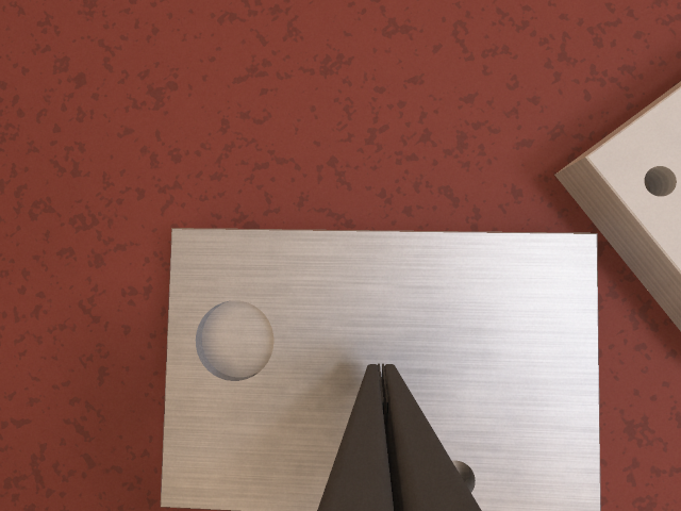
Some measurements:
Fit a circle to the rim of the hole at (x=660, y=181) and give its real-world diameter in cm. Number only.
1.0
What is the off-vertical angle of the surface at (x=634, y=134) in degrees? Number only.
90
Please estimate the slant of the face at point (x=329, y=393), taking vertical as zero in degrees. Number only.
90
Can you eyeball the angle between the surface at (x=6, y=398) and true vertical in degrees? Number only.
90
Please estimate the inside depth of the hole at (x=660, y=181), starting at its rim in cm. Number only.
1.4
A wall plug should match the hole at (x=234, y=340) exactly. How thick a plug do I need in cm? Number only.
2.9
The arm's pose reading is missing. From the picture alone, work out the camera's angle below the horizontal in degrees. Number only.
85
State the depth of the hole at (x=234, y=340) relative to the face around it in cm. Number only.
0.6
